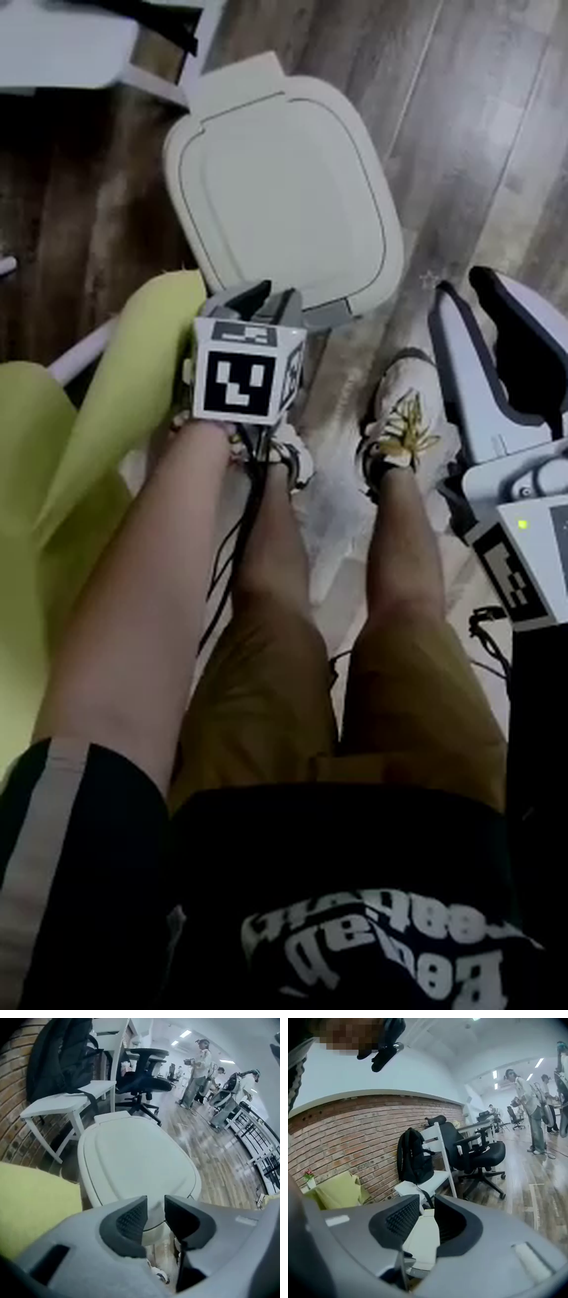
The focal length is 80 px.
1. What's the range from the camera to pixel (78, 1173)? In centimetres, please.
49.7cm
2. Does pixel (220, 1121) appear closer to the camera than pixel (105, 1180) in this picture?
no
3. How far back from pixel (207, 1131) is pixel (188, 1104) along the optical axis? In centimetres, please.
31.7cm
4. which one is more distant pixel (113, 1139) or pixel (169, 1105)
pixel (169, 1105)
